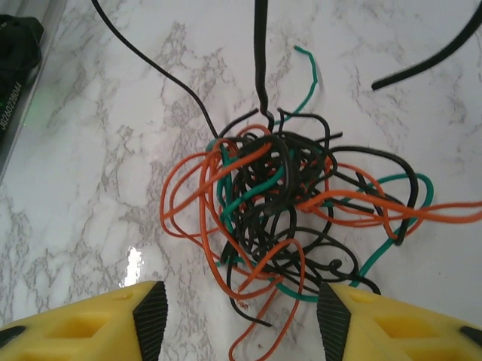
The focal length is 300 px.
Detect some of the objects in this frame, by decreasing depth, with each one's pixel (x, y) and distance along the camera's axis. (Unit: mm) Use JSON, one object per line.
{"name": "black wire", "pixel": [111, 26], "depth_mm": 266}
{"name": "green wire", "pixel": [300, 107], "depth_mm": 214}
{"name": "black wire", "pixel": [334, 265], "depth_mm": 158}

